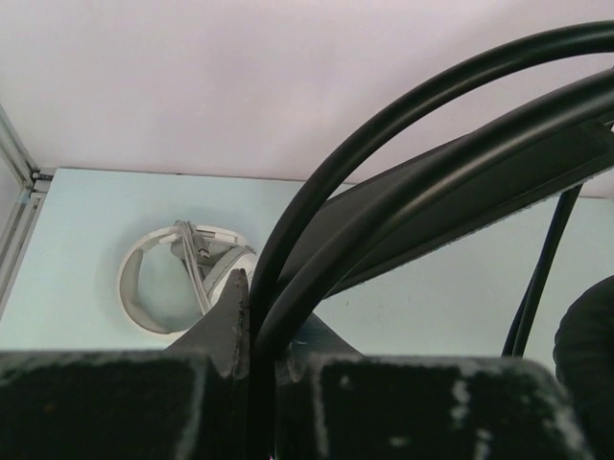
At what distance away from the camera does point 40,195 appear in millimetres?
707

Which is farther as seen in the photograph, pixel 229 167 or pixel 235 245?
pixel 229 167

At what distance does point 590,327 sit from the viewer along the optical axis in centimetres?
17.4

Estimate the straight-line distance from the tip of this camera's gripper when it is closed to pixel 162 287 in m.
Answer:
0.535

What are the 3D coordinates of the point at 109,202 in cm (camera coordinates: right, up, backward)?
(-35.1, 4.9, -70.3)

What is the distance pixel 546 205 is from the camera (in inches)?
33.84

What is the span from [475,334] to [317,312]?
0.837 ft

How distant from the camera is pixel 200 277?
56.0 cm

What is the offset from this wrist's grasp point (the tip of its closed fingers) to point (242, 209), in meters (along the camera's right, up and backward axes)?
(-0.103, 0.055, -0.591)

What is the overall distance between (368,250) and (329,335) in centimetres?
2.1

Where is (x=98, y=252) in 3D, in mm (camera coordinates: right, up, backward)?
(-343, -37, -648)

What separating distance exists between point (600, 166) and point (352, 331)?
590mm

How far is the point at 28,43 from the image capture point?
533 millimetres

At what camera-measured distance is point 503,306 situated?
28.22 inches

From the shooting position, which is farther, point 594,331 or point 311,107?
point 311,107

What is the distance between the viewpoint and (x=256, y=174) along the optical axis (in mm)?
780

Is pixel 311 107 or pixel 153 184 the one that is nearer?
pixel 311 107

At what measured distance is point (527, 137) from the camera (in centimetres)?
7.5

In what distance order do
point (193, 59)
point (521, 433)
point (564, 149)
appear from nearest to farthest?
point (521, 433)
point (564, 149)
point (193, 59)

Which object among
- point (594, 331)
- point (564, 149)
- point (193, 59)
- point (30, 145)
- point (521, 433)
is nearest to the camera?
point (521, 433)

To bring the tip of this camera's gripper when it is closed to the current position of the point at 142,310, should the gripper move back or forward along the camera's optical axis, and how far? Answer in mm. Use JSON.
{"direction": "forward", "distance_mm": 433}

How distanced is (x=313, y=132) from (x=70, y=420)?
0.697m

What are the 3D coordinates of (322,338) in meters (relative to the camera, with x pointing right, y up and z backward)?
(0.003, -0.023, -0.086)

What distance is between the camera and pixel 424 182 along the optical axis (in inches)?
3.02

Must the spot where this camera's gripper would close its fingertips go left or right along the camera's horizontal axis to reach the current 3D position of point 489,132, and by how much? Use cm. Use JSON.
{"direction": "right", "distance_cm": 4.8}
